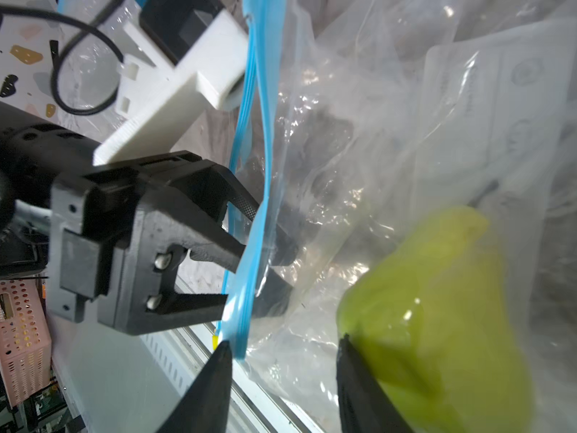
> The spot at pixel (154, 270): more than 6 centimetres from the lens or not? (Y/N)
Y.
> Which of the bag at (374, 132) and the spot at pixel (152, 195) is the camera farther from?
The bag at (374, 132).
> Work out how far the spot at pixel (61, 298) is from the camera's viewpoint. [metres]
Approx. 0.102 metres.
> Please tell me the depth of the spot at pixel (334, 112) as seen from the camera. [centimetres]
Approx. 15.2 centimetres.
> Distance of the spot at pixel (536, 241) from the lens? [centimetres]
Approx. 10.8 centimetres.
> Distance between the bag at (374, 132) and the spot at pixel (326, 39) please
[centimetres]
Approx. 6.4 centimetres.
